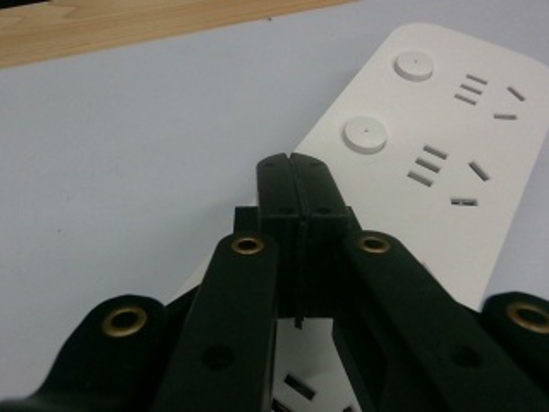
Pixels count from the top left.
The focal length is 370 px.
What is the distance between pixel [306, 249] and pixel [450, 246], measured point to point? (Unit: centimeters)
=> About 4.8 cm.
Determine whether pixel [112, 265] is positioned farther from the camera than pixel [282, 203].
=> Yep
Determine whether pixel [244, 155] is positioned at a distance of less than 8.4 cm from the camera.
=> Nope
Report the depth value at pixel [306, 249]. (Unit: centimeters)
=> Maybe 8.1 cm.
What's the camera's distance to pixel [162, 186]? (Unit: centimeters)
=> Around 15.4 cm.
